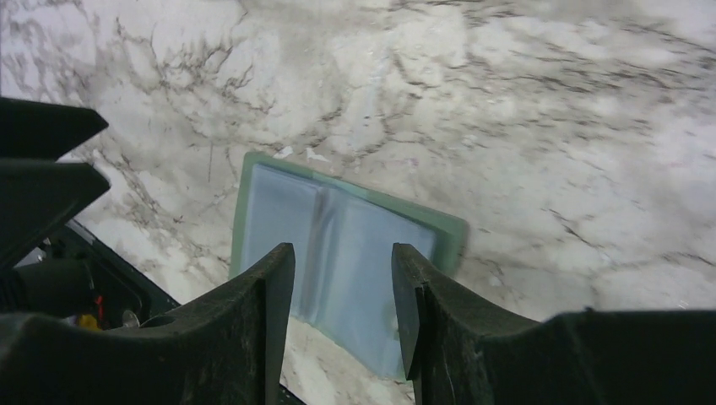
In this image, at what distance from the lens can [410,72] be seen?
0.197 m

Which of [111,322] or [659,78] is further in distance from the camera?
[111,322]

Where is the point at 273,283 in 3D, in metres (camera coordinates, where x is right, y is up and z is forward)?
(-0.026, -0.024, 0.110)

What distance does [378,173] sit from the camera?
0.214 meters

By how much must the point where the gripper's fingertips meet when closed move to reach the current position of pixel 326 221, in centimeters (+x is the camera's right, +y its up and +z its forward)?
(-1.5, 0.8, 8.0)

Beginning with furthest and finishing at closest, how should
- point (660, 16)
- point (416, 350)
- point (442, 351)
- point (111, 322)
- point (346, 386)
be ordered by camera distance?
1. point (111, 322)
2. point (346, 386)
3. point (660, 16)
4. point (416, 350)
5. point (442, 351)

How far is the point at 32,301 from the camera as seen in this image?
33.6cm

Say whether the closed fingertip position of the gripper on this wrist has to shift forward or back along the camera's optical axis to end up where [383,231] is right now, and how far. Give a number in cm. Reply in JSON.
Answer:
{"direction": "forward", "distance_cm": 6.3}

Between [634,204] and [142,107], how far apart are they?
0.360 meters

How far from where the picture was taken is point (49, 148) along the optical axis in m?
0.202

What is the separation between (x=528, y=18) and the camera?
0.167 metres

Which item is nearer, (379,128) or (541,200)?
(541,200)

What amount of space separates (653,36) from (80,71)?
1.496ft

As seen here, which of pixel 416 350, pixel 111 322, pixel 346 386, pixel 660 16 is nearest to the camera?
pixel 416 350

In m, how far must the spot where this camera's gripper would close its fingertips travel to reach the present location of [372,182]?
0.076

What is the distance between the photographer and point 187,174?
0.301 metres

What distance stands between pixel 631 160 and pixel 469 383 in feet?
0.482

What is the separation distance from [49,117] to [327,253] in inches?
6.75

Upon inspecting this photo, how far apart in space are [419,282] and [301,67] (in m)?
0.178

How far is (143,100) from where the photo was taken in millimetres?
317

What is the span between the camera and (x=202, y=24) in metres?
0.269

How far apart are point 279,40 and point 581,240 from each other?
0.209 meters

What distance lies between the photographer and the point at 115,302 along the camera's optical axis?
37.2 centimetres

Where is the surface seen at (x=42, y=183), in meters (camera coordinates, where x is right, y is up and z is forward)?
(-0.116, 0.008, 0.132)

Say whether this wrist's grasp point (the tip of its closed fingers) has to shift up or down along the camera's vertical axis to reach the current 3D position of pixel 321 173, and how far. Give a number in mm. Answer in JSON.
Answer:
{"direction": "up", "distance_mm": 38}

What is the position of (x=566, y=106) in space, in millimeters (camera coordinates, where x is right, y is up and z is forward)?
(93, 44, 164)

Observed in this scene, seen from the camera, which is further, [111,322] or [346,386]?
[111,322]
